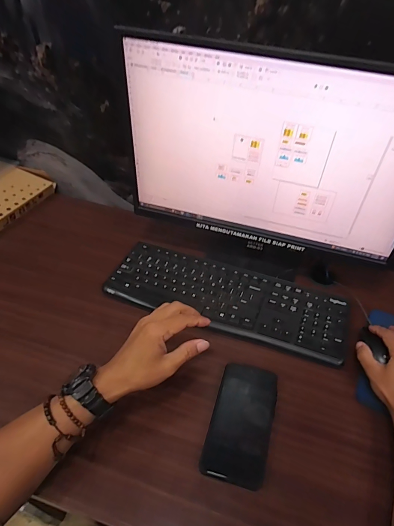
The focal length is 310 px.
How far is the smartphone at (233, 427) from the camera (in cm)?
43.0
